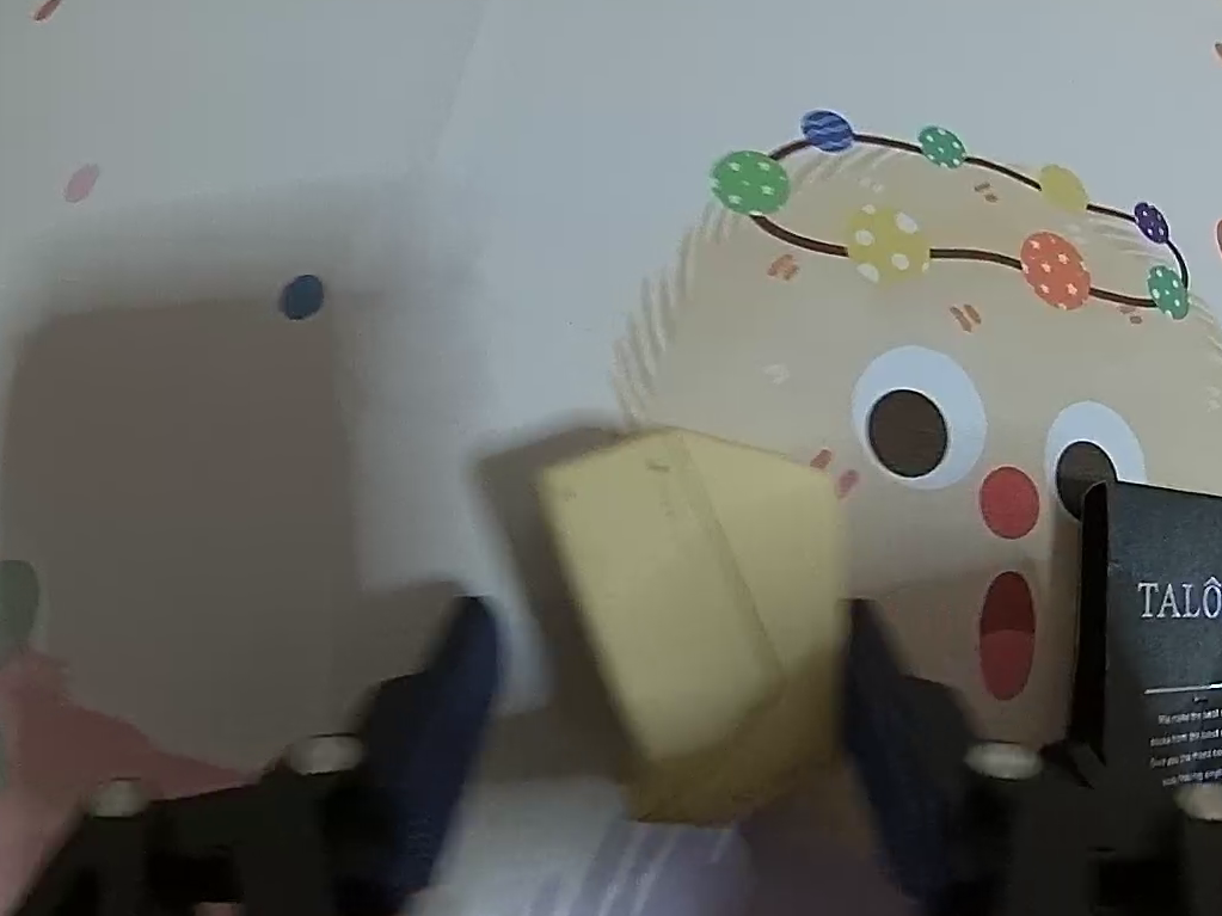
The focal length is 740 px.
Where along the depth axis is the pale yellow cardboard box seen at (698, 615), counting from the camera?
11 cm
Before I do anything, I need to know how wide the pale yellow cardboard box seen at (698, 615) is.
4 cm
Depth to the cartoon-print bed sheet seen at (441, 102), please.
16 cm
